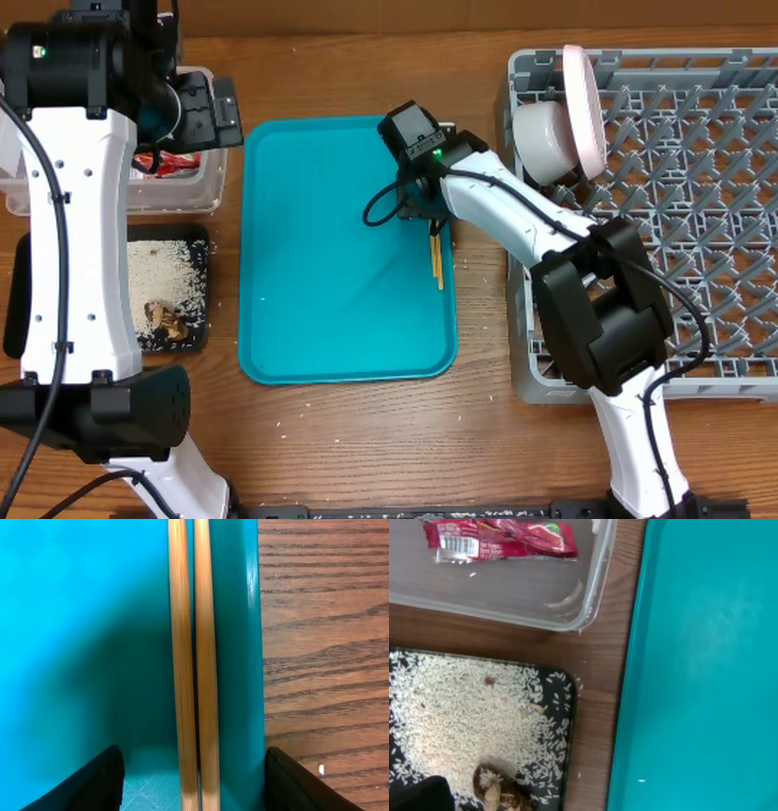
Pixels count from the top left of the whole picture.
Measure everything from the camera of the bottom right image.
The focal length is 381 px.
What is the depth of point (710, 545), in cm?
36.3
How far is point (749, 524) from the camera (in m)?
0.362
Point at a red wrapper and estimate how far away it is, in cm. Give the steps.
Location: (494, 538)
Opposite edges: (423, 525), (576, 548)
Apparent size = √((576 - 423)² + (548 - 525)²) = 155 px
True size ≈ 13.2 cm
Depth = focal length × true size / apparent size = 381 × 13.2 / 155 = 32.4 cm
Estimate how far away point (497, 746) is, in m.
0.370
